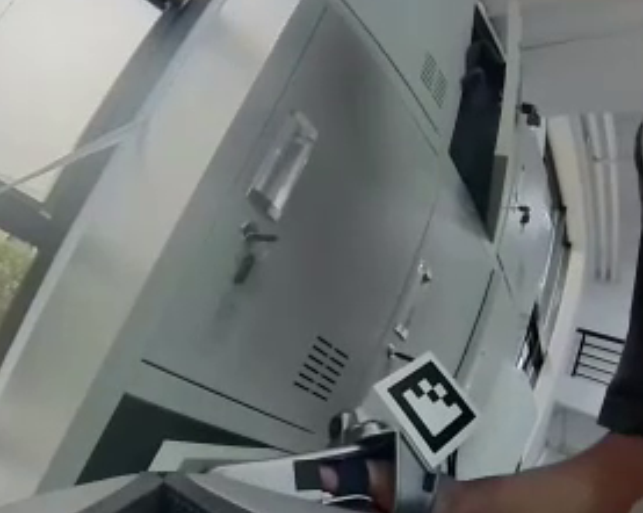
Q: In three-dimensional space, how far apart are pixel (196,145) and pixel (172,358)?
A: approximately 20.7 cm
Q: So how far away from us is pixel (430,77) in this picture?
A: approximately 55.3 cm
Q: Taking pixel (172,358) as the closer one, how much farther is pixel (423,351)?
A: approximately 32.2 cm
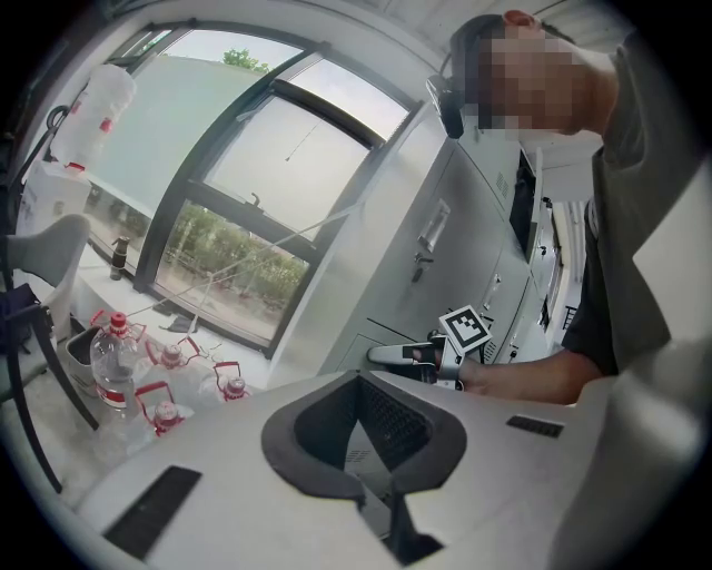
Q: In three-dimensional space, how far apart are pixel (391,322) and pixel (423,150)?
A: approximately 44.6 cm
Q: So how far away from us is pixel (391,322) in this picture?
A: approximately 30.6 cm
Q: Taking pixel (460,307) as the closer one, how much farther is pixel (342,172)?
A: approximately 55.4 cm
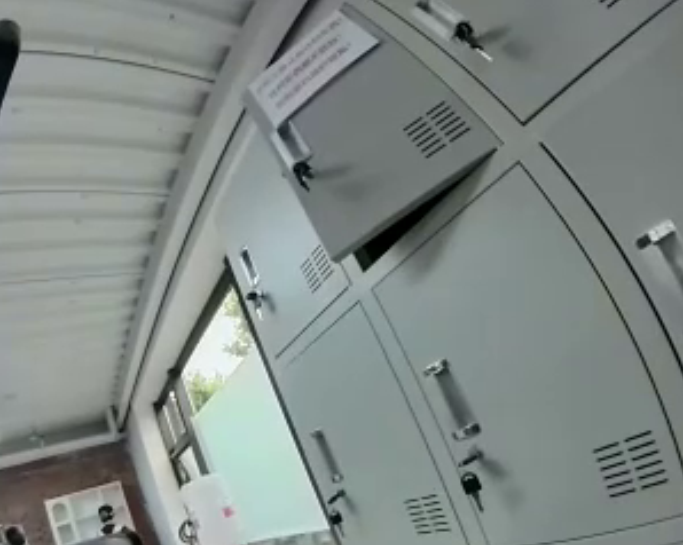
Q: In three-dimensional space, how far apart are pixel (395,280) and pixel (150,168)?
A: approximately 188.0 cm
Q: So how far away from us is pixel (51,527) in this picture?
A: approximately 244.6 cm
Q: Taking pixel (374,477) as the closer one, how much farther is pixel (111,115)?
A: approximately 101.8 cm
